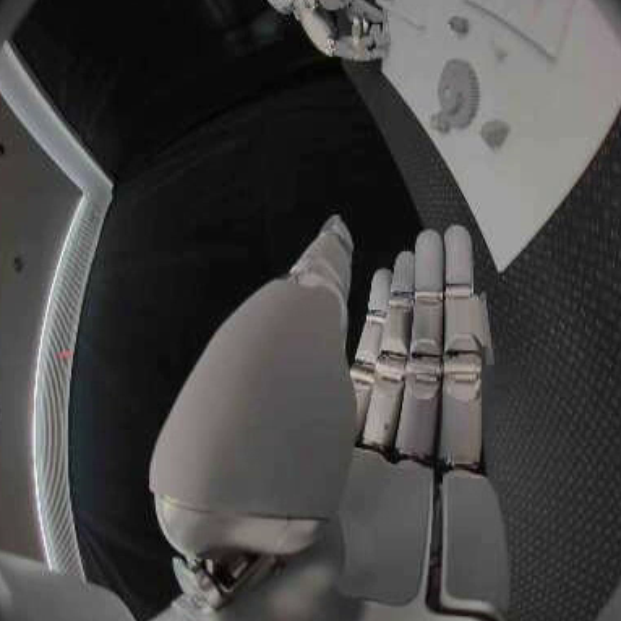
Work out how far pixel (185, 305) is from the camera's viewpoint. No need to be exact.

Around 33 inches

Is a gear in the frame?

Yep

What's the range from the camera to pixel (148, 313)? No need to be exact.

Around 34 inches

